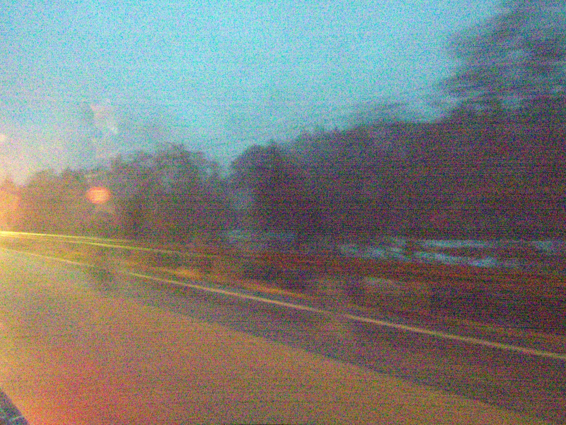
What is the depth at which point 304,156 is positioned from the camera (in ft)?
103

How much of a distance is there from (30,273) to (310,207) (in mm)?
25571

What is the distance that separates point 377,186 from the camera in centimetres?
2981

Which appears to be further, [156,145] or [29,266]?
[156,145]

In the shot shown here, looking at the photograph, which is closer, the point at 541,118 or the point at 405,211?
the point at 541,118

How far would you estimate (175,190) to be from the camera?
48702 mm

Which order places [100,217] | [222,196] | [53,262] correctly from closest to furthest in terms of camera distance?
[53,262], [100,217], [222,196]

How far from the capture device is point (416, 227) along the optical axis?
28262 mm

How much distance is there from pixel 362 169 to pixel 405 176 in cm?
319

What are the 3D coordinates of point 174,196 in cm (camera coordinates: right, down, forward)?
(-1570, -223, 5019)

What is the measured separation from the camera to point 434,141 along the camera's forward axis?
2482 cm

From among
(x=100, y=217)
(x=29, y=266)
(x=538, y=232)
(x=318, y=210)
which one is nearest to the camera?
(x=29, y=266)

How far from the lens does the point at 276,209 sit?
35.7 m

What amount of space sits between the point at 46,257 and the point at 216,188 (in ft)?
141

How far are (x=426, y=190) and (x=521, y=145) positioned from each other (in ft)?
29.5

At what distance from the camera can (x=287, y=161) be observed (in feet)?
101

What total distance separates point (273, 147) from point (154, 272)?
2058cm

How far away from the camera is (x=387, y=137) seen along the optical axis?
28.6 metres

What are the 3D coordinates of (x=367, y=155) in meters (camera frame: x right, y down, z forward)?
(7.24, -4.82, 30.93)

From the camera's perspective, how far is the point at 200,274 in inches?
1490

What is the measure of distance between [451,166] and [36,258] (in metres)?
22.9

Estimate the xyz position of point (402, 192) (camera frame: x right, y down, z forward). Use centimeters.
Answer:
(1002, -164, 3014)

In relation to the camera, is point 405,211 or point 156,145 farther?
point 156,145
